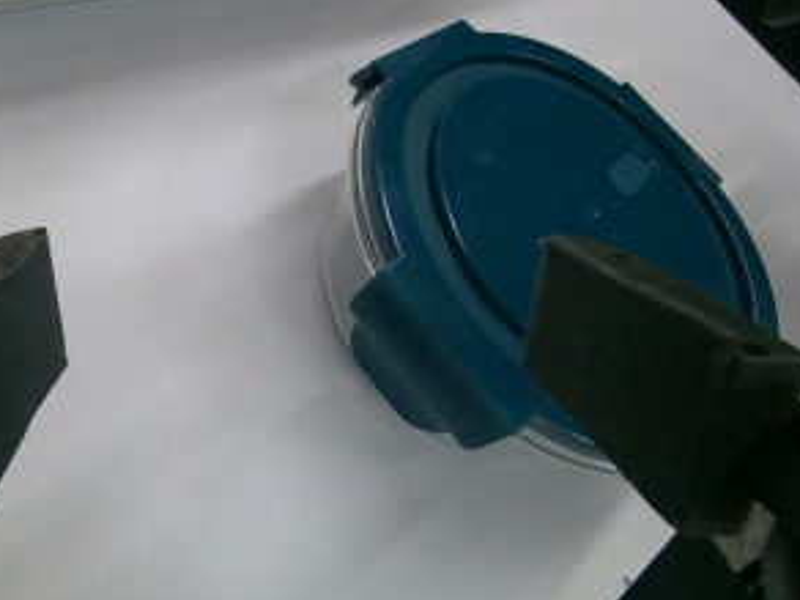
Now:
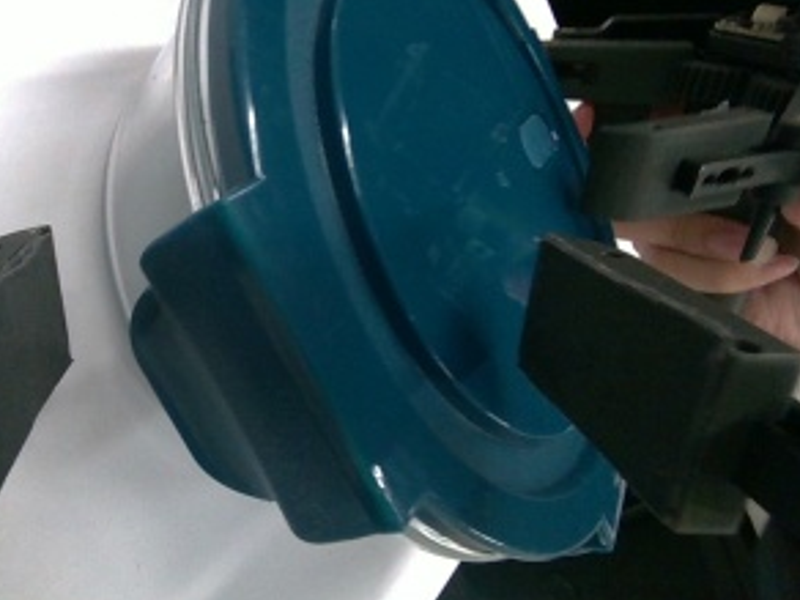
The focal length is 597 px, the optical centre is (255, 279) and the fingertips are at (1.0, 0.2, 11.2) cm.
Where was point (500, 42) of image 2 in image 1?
[589, 114]
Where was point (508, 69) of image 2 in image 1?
[596, 128]
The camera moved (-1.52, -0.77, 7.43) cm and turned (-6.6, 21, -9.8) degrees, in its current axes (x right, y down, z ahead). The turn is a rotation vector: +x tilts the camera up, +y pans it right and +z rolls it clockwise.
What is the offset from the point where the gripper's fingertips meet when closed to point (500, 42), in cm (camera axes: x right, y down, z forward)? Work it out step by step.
Match in image 1: (589, 114)
Lens distortion: small
Corrected for the turn = (589, 114) rotated by (6.6, -21, 9.8) degrees = (373, 100)
Parallax in x = 373 - 500 = -127 px
Pixels from centre = 373 - 255 = 118 px
Depth = (focal length × move right - pixels from centre × move ahead) / parallax = (597 × (-1.52) - 118 × 7.43) / (-127) = (-907.44 - 876.74) / (-127) = -1784.18 / (-127) = 14.0 cm
Right of the camera = (x - centre x) × depth / focal length = (500 - 255) × 14.0 / 597 = 5.7 cm
Down from the camera = (y - centre y) × depth / focal length = (42 - 279) × 14.0 / 597 = -5.6 cm
Offset = (right, down, depth) - fingertips = (5.7, -5.6, 14.0) - (1.0, 0.2, 11.2) = (4.7, -5.8, 2.8) cm
Between the fingers? no
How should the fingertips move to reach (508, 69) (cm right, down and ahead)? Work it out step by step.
Match in image 1: (596, 128)
Lens distortion: small
Corrected for the turn = (596, 128) rotated by (6.6, -21, 9.8) degrees = (376, 115)
Parallax in x = 376 - 508 = -132 px
Pixels from centre = 376 - 255 = 121 px
Depth = (focal length × move right - pixels from centre × move ahead) / parallax = (597 × (-1.52) - 121 × 7.43) / (-132) = (-907.44 - 899.03) / (-132) = -1806.47 / (-132) = 13.7 cm
Right of the camera = (x - centre x) × depth / focal length = (508 - 255) × 13.7 / 597 = 5.8 cm
Down from the camera = (y - centre y) × depth / focal length = (69 - 279) × 13.7 / 597 = -4.8 cm
Offset = (right, down, depth) - fingertips = (5.8, -4.8, 13.7) - (1.0, 0.2, 11.2) = (4.8, -5.0, 2.5) cm
Between the fingers? no
